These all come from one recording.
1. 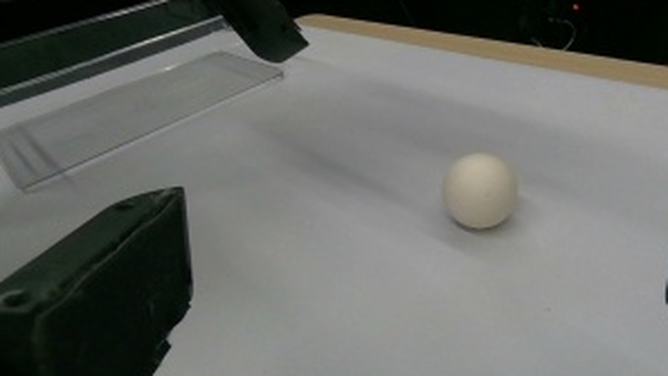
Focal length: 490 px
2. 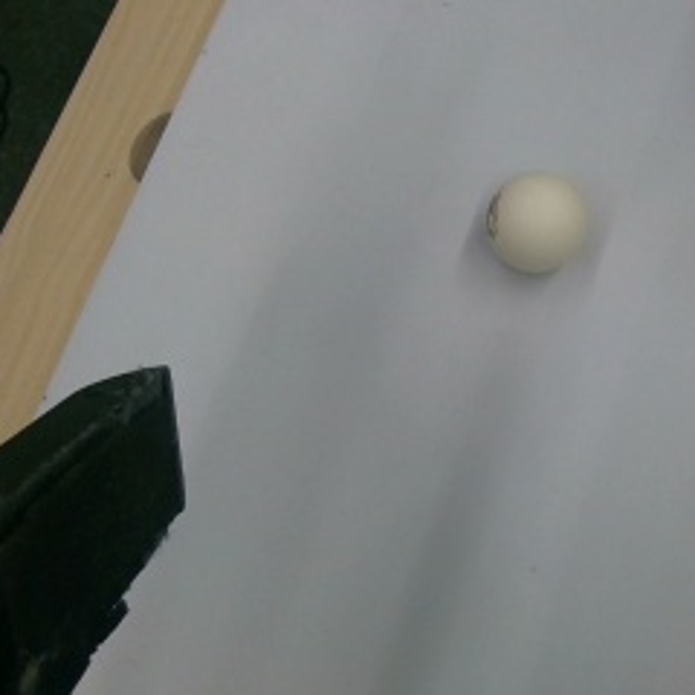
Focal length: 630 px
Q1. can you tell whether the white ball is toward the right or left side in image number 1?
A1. right

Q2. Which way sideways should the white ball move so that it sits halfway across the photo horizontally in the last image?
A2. left

